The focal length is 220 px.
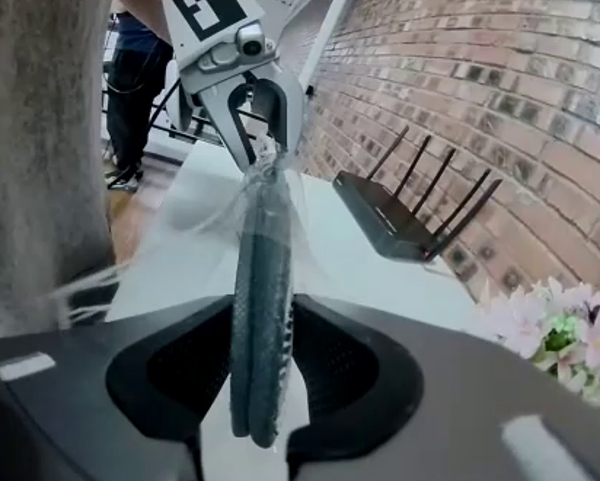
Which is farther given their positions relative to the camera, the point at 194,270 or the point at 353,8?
the point at 353,8

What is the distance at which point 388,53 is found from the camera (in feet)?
2.501

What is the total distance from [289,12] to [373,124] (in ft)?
14.872

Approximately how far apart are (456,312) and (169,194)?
515 mm

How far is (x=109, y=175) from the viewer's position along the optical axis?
41.28 inches

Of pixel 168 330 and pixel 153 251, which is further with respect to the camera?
pixel 153 251

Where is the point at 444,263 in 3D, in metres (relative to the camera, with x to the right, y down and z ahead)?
(0.351, 0.066, 0.511)

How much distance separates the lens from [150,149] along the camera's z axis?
1519 mm

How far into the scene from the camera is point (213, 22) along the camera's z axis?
0.117 meters

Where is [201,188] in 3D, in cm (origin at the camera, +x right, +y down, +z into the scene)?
(-15.0, -7.5, 30.7)

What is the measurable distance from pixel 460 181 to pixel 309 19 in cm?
309.3

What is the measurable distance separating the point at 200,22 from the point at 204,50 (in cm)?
2.5

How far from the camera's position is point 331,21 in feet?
3.409

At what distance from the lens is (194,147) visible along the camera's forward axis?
38.9 centimetres

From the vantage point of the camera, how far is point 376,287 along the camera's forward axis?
12.99 inches

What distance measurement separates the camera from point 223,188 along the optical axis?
0.332 m

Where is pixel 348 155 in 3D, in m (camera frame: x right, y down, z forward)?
(0.235, -0.385, 0.968)

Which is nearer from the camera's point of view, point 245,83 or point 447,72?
point 245,83

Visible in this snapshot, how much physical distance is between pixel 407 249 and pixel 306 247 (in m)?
0.203

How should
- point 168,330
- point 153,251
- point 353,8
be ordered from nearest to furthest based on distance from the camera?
1. point 168,330
2. point 153,251
3. point 353,8

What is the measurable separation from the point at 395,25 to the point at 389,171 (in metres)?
0.759

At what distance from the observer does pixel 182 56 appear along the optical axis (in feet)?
0.404

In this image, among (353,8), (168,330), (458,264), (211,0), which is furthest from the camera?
(353,8)
